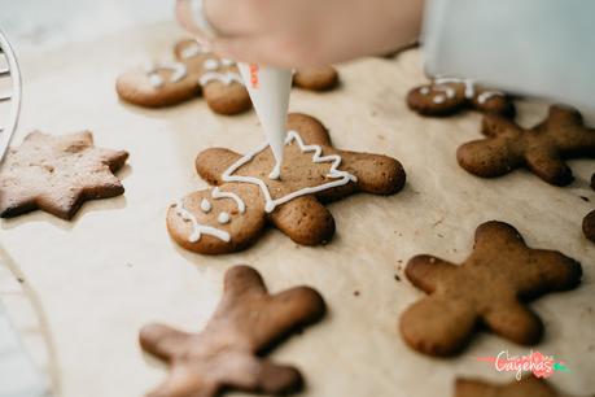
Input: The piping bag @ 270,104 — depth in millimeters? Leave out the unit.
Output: 411
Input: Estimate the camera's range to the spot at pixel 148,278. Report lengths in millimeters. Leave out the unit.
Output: 414
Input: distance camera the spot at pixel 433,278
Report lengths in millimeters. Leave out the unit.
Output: 403
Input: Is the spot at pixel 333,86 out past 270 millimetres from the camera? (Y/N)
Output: Y.
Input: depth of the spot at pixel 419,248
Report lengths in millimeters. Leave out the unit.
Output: 425
